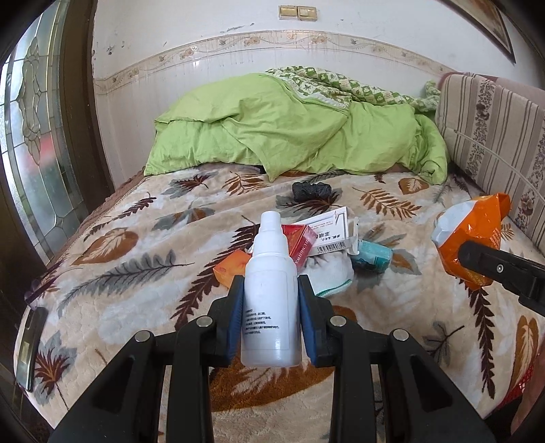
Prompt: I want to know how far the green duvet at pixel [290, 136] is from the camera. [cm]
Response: ~53.2 cm

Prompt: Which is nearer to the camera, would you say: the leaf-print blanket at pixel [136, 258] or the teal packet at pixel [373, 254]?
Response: the teal packet

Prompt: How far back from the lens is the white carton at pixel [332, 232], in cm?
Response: ~23.5 cm

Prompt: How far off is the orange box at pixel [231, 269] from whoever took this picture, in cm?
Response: ~24.6 cm

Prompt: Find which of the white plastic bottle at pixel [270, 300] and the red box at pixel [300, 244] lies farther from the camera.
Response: the red box

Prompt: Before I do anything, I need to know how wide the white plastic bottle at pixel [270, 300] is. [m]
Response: ~0.028 m

